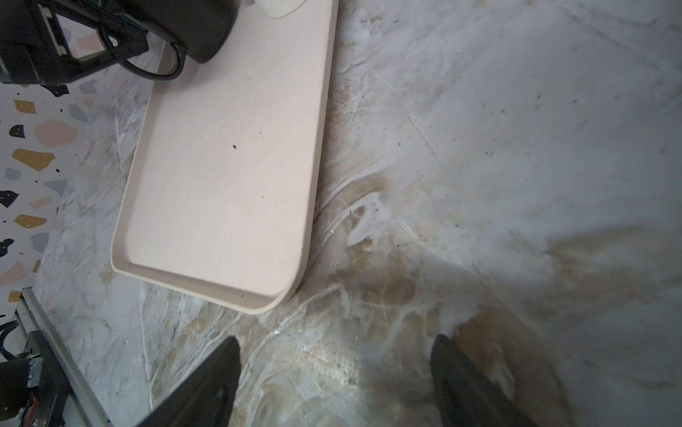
- The beige tray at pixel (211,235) - right of the hand or not? (yes/no)
- no
- How far must I push the gripper forward so the fingertips line up with the beige tray, in m? Answer in a sentence.
- In the pointing direction, the distance still to close between the jaws and the beige tray is 0.103 m.
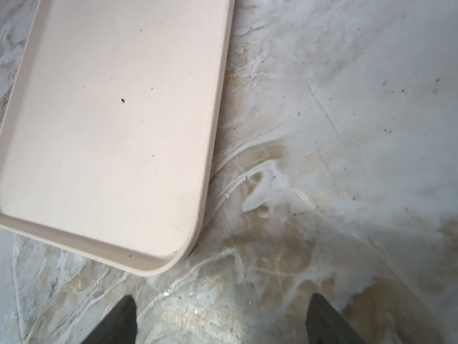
- The beige tray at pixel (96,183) - right of the hand or not? (yes/no)
- no
- How far must I push the gripper forward so the fingertips line up with the beige tray, in m? Answer in a sentence.
- In the pointing direction, the distance still to close between the jaws and the beige tray is 0.104 m.
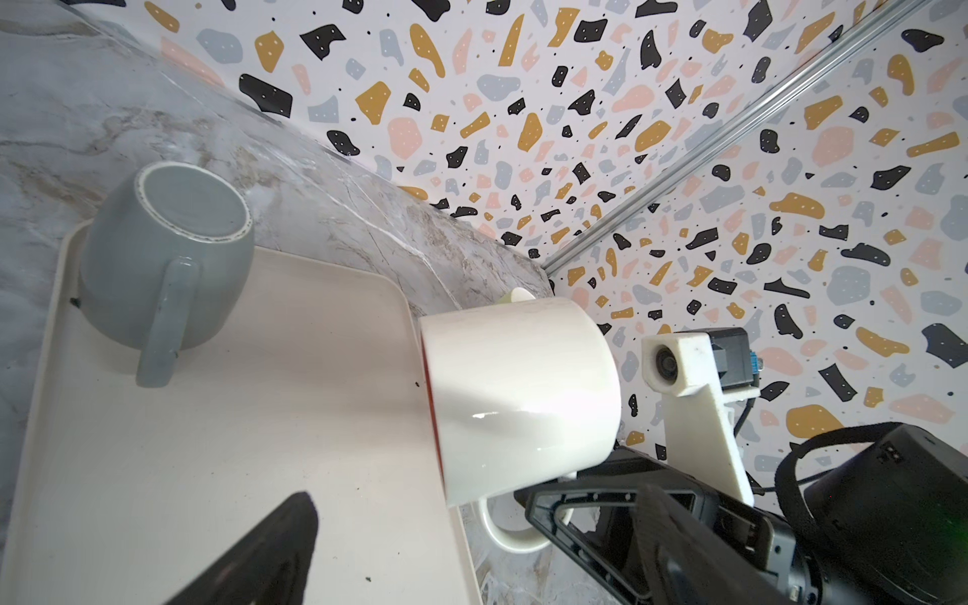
- The mug at pixel (169,246) - right of the hand or not? (yes/no)
- no
- How far must I push the gripper forward so the fingertips line up with the marble at pixel (102,110), in m? Answer in a sentence.
- In the pointing direction, the distance still to close between the jaws and the marble at pixel (102,110) is 0.253 m.
